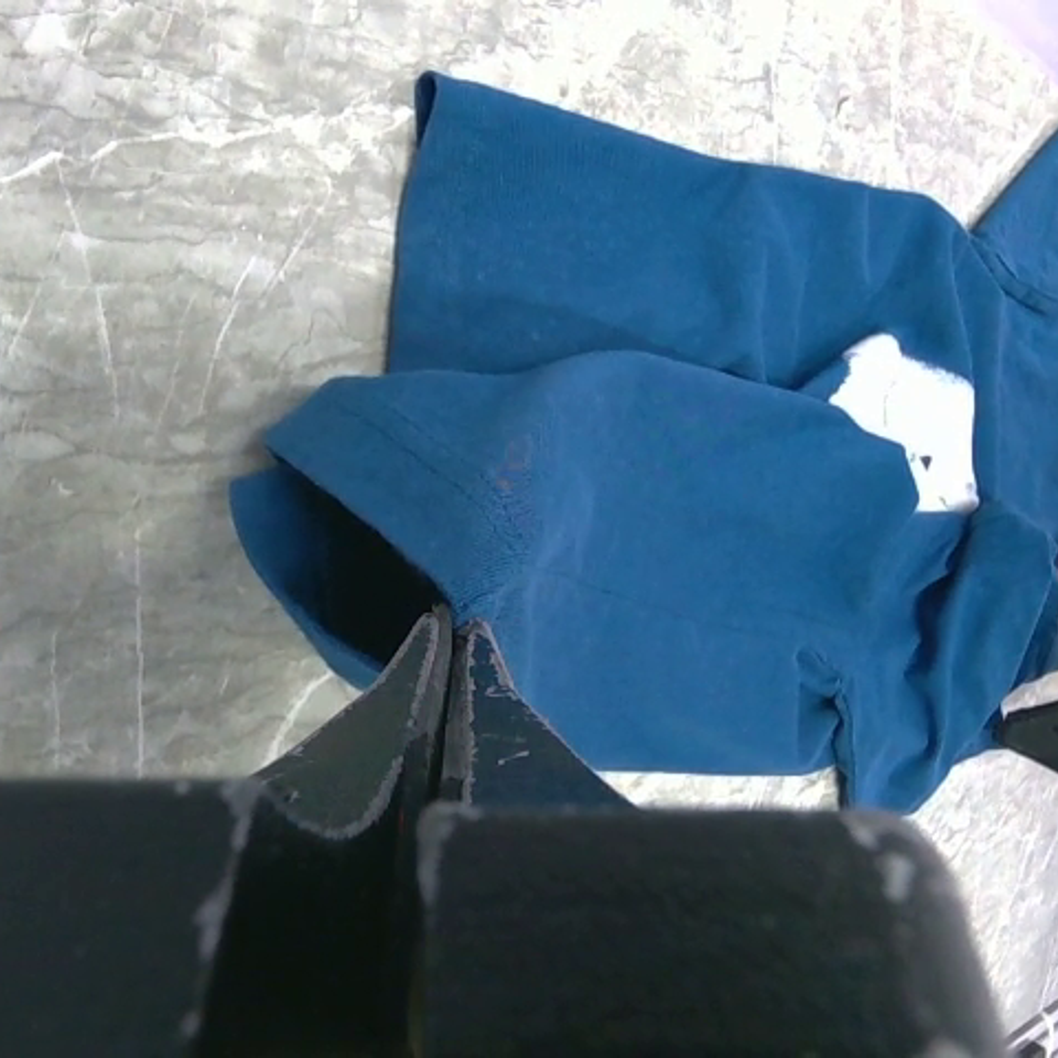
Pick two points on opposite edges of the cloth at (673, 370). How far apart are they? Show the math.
Actual size ≈ 25.6 cm
Endpoints: (620, 768), (703, 156)
Size in the image = √((703 - 620)² + (768 - 156)²) = 618 px
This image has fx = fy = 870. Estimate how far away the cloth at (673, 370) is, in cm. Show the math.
Distance = focal length × actual size / size in the image = 870 × 25.6 / 618 = 36.0 cm
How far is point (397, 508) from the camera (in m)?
0.232
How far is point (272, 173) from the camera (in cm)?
25.7
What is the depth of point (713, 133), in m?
0.366
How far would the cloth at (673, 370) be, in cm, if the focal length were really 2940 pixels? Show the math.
Distance = focal length × actual size / size in the image = 2940 × 25.6 / 618 = 121.8 cm
